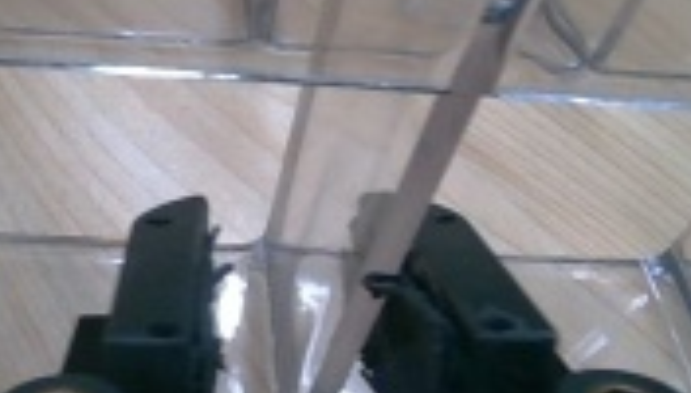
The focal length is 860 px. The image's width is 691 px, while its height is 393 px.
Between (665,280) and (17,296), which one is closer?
(17,296)

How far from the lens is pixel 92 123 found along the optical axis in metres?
0.172

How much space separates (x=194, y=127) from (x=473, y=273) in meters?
0.106

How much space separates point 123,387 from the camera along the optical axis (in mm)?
71

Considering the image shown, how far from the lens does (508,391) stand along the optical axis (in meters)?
0.075

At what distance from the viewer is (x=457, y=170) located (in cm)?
18.8

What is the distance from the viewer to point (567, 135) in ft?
0.665

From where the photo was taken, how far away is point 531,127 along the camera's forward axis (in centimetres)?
20.2

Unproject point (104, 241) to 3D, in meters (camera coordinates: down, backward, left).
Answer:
(0.008, -0.155, 0.045)

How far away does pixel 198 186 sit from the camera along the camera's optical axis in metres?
0.168

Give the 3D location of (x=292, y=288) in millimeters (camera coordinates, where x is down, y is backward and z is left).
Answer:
(14, -134, 9)

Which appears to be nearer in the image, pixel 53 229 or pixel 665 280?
pixel 53 229

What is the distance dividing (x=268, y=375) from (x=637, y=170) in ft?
0.348

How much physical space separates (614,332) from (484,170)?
0.042 m

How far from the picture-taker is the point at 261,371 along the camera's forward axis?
0.447ft

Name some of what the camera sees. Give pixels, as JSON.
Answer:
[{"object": "clear acrylic organizer", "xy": [488, 104]}]

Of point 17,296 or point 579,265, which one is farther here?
point 579,265

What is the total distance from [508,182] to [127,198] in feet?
0.266
